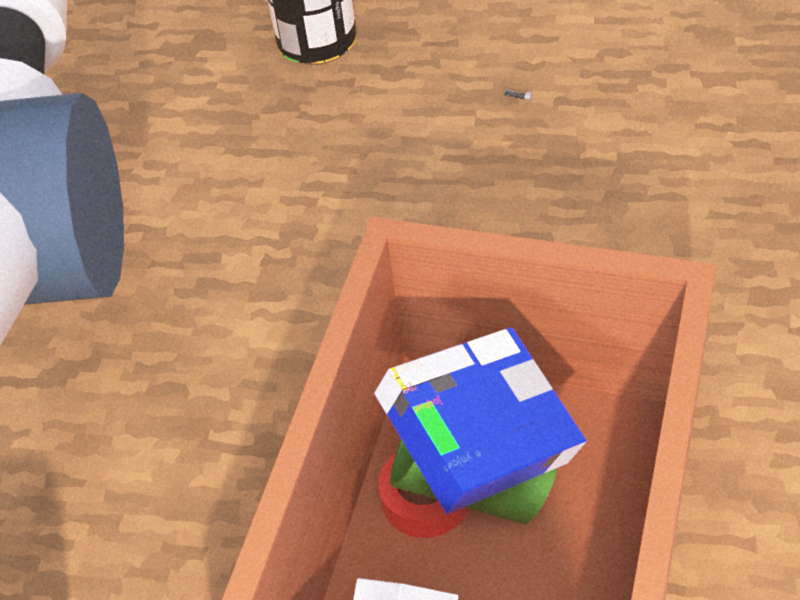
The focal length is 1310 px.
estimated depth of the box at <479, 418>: 67.9 centimetres
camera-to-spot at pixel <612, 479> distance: 77.9 centimetres
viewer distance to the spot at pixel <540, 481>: 72.1 centimetres
